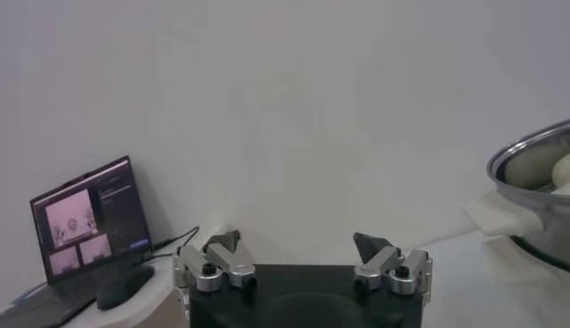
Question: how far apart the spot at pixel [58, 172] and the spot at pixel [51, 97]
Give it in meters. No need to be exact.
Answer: 0.21

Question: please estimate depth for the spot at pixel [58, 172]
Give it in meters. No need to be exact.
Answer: 0.82

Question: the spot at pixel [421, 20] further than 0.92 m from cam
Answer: No.

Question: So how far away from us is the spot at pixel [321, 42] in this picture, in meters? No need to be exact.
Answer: 0.63

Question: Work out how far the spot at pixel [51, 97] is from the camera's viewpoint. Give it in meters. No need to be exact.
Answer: 0.78

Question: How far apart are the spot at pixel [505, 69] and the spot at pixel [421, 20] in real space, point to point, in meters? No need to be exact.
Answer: 0.19

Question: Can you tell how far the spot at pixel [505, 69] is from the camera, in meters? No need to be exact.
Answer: 0.57

